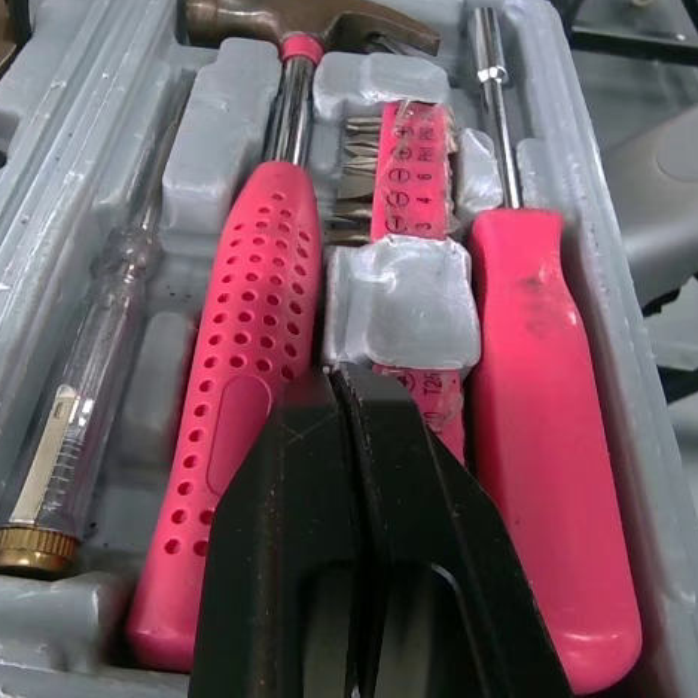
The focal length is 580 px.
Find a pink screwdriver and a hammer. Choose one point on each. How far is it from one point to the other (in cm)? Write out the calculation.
Pink screwdriver: at (545, 430), depth ≈ 9.5 cm
Hammer: at (264, 282), depth ≈ 10.7 cm
Offset in the image plane ≈ 5.3 cm
Depth offset = 10.7 - 9.5 = 1.2 cm
Total distance = sqrt(offset in the image plane^2 + depth offset^2) = sqrt(5.3^2 + 1.2^2) = 5.4 cm
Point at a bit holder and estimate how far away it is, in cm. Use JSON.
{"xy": [402, 162], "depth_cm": 13.0}
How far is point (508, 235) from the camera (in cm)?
11.8
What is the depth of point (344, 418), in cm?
8.1
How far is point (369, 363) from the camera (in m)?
0.104
